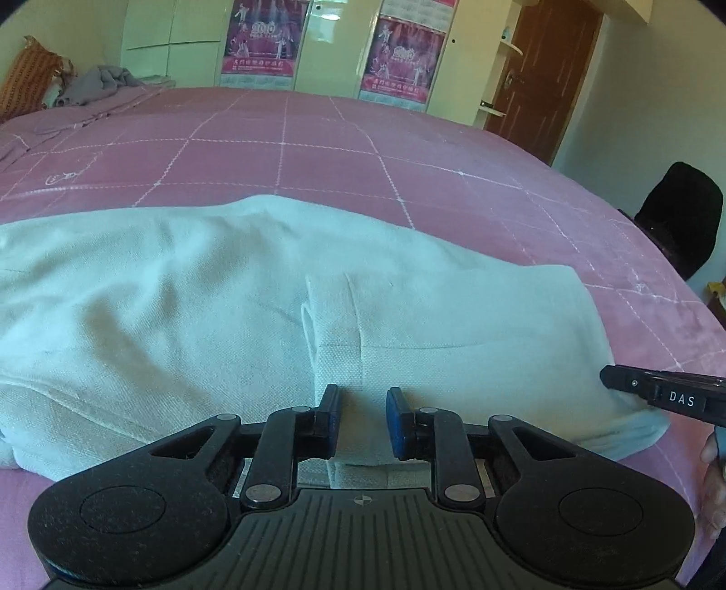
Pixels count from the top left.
How far is the pink quilted bedspread at pixel (318, 150) from me, looking through this camera?
A. 47 cm B. 24 cm C. 93 cm D. 12 cm
A. 47 cm
Please tell me whether the spot at pixel (173, 113) or the spot at pixel (157, 409) is farther from the camera.
A. the spot at pixel (157, 409) B. the spot at pixel (173, 113)
B. the spot at pixel (173, 113)
Estimate the distance between the camera and the spot at pixel (204, 80).
A. 279 cm B. 129 cm C. 60 cm
B. 129 cm
What distance is the spot at pixel (594, 159) from the camera at?
A. 207 cm B. 105 cm
A. 207 cm
Which object, the spot at pixel (272, 218) or the spot at pixel (567, 334), has more distance to the camera?
A. the spot at pixel (272, 218) B. the spot at pixel (567, 334)
A. the spot at pixel (272, 218)
